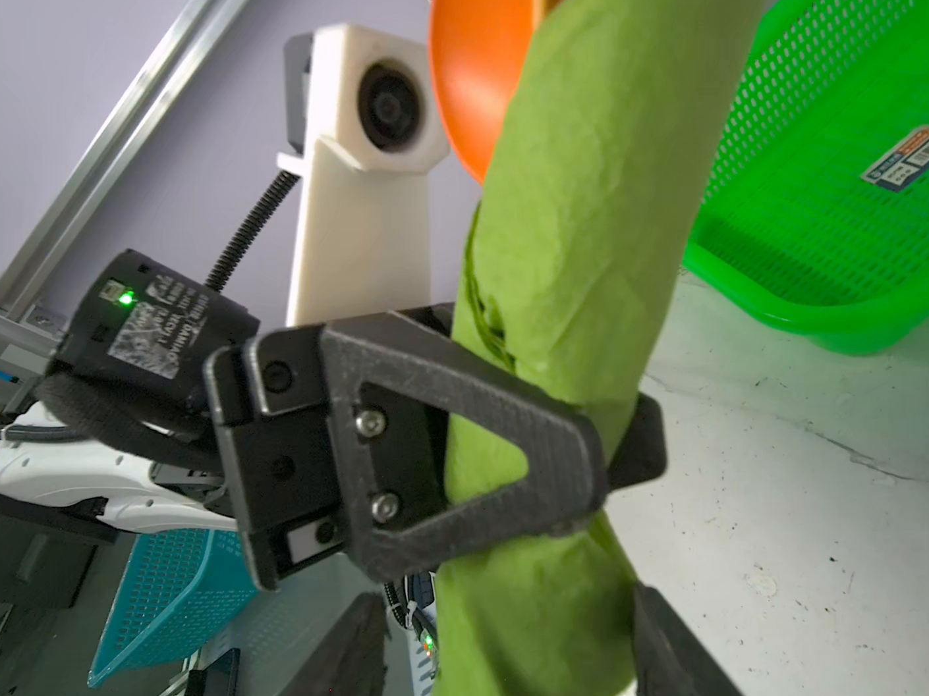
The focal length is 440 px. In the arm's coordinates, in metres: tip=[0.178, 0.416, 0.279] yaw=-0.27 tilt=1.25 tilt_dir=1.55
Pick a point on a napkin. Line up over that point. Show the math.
Napkin: at (575, 214)
Going straight down, the gripper lands at: (510, 615)
Error right in the picture ≈ 0.049 m
Error up in the picture ≈ 0.038 m
Picture right, in the arm's axes = (cos(yaw), sin(yaw)) = (cos(-0.27), sin(-0.27)) = (0.964, -0.267)
Picture up, in the arm's axes = (-sin(yaw), cos(yaw)) = (0.267, 0.964)
Move = error right × picture right + error up × picture up = 0.049 × (0.964, -0.267) + 0.038 × (0.267, 0.964) = (0.057, 0.024) m
Goal = tip + move = (0.178, 0.416) + (0.057, 0.024) = (0.235, 0.440) m
Distance to move = √(0.057² + 0.024²) = 0.062 m
Lined up already (within 0.02 m)? 0.062 ≥ 0.02, so no
